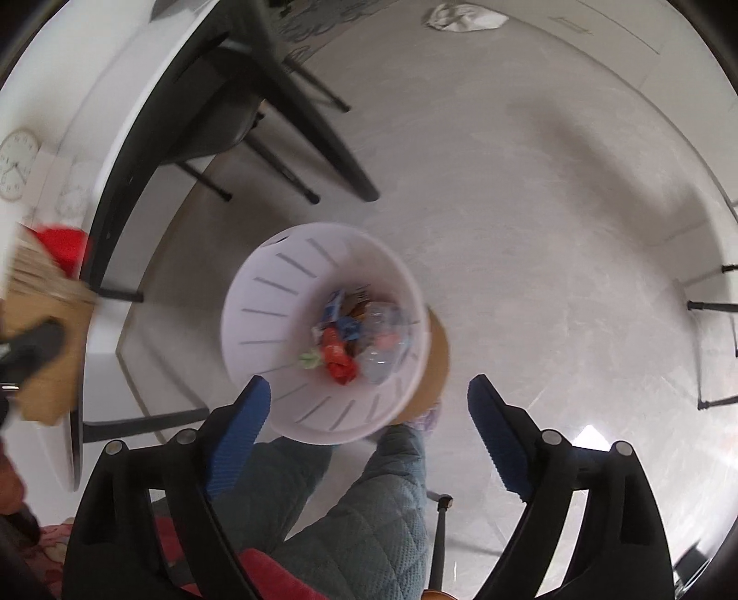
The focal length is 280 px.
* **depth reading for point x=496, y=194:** 74.8 cm
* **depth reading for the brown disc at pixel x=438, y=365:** 50.6 cm
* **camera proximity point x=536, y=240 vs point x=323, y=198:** point x=536, y=240
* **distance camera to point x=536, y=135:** 71.9 cm
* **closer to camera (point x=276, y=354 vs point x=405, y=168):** point x=276, y=354
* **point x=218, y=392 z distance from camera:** 94.5 cm
